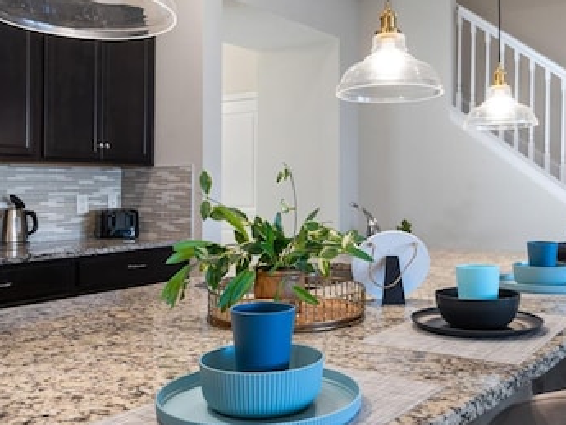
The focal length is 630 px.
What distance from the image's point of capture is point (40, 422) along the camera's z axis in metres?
0.85

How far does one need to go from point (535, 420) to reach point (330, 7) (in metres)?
4.31

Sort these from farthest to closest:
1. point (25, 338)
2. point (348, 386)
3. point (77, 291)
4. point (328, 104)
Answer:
point (328, 104)
point (77, 291)
point (25, 338)
point (348, 386)

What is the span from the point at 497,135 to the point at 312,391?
4314 mm

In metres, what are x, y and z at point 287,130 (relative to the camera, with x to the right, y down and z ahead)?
(0.05, -0.71, 5.36)

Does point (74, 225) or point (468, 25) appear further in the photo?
point (468, 25)

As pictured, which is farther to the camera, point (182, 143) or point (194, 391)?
point (182, 143)

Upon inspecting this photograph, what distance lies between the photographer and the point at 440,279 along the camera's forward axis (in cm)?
210

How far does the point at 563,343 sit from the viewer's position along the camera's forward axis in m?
1.22

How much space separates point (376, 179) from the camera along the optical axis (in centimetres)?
519

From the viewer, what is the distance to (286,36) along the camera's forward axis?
16.0 ft

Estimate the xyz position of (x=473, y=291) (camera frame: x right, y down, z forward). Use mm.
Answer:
(424, 175, 1373)

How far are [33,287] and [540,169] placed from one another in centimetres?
341

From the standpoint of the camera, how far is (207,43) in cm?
380

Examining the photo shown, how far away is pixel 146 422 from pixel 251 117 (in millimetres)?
5413

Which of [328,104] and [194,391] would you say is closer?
[194,391]

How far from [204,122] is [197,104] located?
0.40 ft

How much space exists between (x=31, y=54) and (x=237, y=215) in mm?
2602

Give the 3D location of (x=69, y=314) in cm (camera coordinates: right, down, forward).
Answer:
(-52, 25, 159)

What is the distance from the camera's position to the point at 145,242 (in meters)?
3.82

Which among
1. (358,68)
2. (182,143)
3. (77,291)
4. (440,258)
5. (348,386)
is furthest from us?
(182,143)

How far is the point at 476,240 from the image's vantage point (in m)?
4.67

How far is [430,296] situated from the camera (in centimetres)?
179
